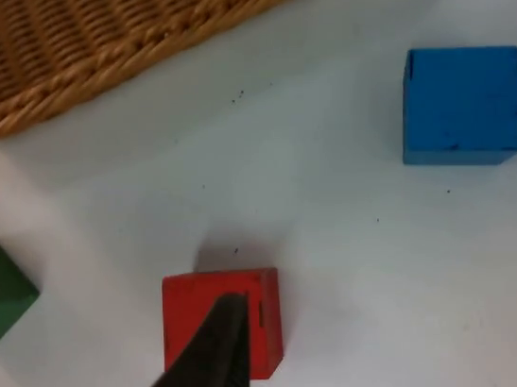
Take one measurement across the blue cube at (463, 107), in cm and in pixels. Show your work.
Physical span ~ 5.8 cm
Opposite edges: (463, 48), (463, 164)
Apparent span = 164 - 48 = 116 px
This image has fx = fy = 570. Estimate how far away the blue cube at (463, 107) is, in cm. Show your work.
Distance = focal length * physical span / apparent span = 570 * 5.8 / 116 = 28.5 cm
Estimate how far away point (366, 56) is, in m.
0.323
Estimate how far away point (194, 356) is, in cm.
9.1
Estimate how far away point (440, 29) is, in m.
0.318
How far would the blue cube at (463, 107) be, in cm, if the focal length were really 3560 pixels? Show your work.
Distance = focal length * physical span / apparent span = 3560 * 5.8 / 116 = 178.0 cm
